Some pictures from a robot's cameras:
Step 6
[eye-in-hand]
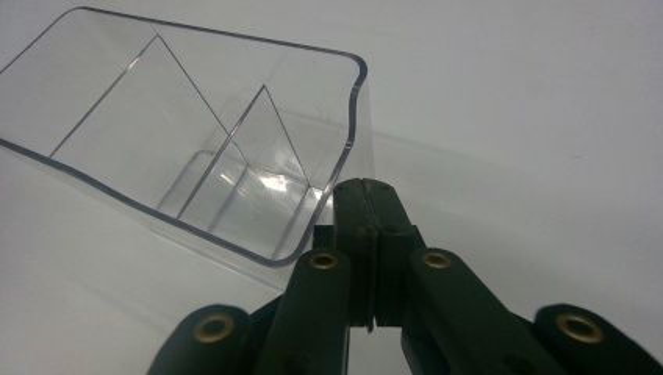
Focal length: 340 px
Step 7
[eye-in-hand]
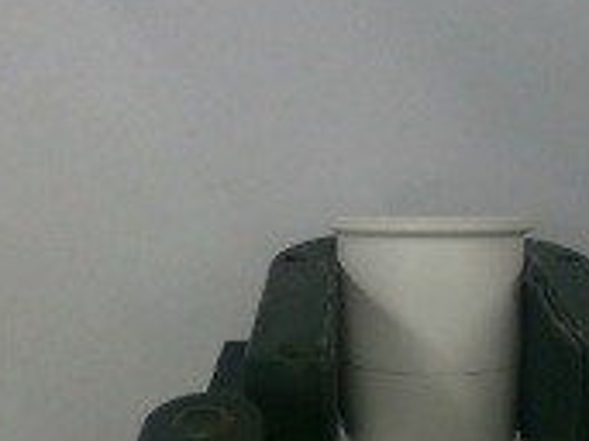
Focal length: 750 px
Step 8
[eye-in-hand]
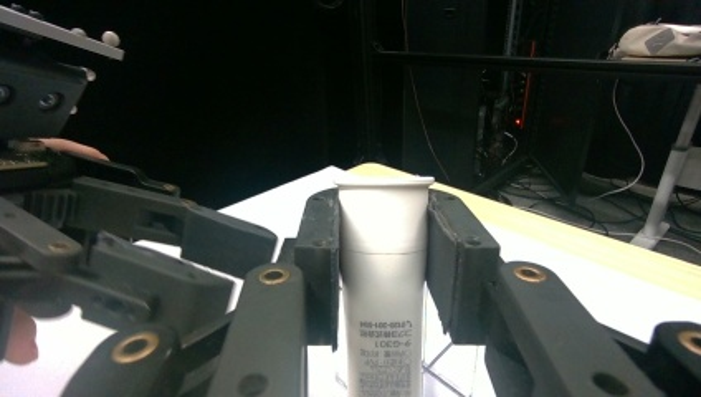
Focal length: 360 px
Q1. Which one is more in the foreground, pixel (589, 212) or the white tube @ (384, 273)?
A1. The white tube @ (384, 273).

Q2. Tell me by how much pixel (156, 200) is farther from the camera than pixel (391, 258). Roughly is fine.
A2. ~0.06 meters.

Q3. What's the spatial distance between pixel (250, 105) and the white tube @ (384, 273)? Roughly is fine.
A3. ~1.26 meters.

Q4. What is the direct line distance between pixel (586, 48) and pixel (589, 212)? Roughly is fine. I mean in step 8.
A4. ~0.72 meters.

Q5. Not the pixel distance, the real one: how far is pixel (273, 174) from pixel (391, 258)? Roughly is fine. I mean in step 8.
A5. ~1.34 meters.

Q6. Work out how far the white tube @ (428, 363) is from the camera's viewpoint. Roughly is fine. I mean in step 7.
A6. ~0.09 meters.

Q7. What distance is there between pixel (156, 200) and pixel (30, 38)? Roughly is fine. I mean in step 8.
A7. ~0.07 meters.

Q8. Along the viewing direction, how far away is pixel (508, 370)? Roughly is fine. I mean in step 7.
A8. ~0.09 meters.

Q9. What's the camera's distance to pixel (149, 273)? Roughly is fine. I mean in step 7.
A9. ~0.13 meters.

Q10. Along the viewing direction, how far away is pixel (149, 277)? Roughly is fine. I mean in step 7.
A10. ~0.13 meters.

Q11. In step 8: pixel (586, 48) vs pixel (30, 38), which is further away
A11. Pixel (586, 48).

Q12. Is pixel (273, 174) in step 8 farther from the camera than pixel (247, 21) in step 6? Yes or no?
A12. Yes.

